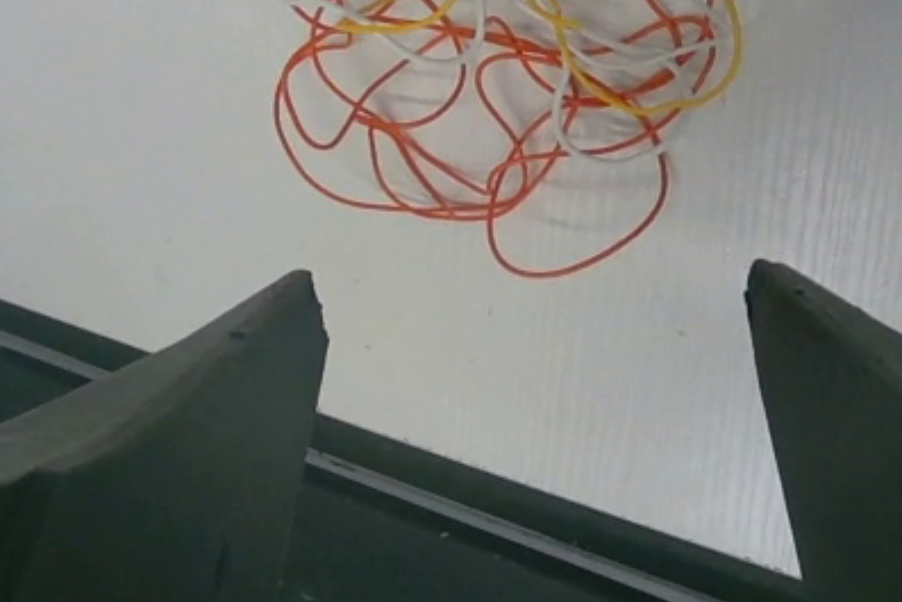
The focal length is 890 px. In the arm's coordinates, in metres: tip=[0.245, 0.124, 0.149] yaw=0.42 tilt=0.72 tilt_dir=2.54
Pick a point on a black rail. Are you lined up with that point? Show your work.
Black rail: at (498, 532)
Spot straight below the gripper: (732, 116)
Offset right in the image ≈ -0.087 m
Offset up in the image ≈ -0.183 m
Image right, in the arm's axes = (cos(yaw), sin(yaw)) = (cos(0.42), sin(0.42)) = (0.913, 0.408)
Image up, in the arm's axes = (-sin(yaw), cos(yaw)) = (-0.408, 0.913)
Move = offset right × image right + offset up × image up = -0.087 × (0.913, 0.408) + (-0.183) × (-0.408, 0.913) = (-0.005, -0.203) m
Target = tip + move = (0.245, 0.124) + (-0.005, -0.203) = (0.240, -0.079) m
Length of the move = √((-0.005)² + (-0.203)²) = 0.203 m
Lined up (within 0.02 m)? 0.203 ≥ 0.02, so no
